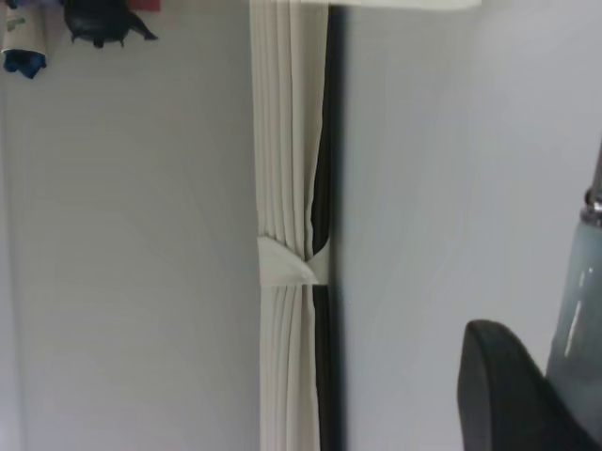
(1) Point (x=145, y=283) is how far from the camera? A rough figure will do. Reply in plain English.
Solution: The camera sees point (x=145, y=283) at a depth of 137 cm.
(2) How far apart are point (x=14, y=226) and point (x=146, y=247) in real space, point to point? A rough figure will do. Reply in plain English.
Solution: The actual distance between point (x=14, y=226) and point (x=146, y=247) is close to 29 cm.
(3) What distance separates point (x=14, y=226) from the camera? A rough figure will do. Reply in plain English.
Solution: From where the picture was taken, point (x=14, y=226) is about 132 cm away.
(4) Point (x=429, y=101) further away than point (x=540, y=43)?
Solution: yes
